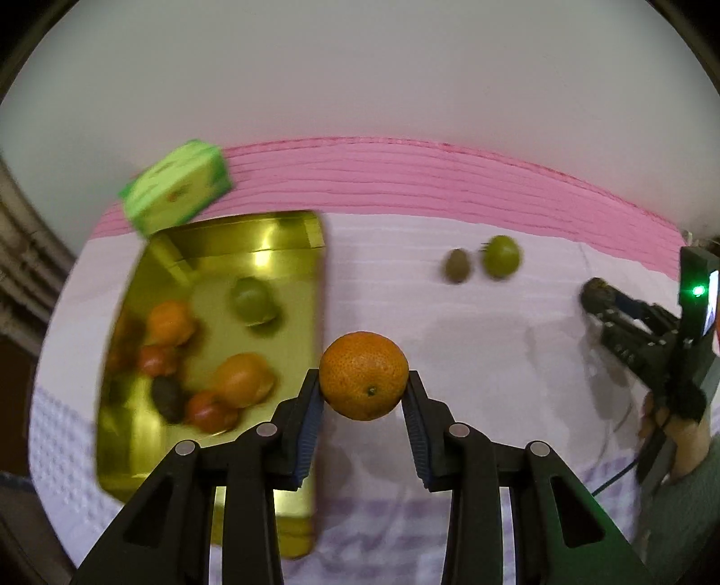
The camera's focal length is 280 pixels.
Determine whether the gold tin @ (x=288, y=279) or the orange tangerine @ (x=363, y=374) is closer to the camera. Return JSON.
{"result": "orange tangerine"}
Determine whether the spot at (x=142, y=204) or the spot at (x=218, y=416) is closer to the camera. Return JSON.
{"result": "spot at (x=218, y=416)"}
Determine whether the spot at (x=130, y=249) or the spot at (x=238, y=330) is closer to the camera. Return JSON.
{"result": "spot at (x=238, y=330)"}
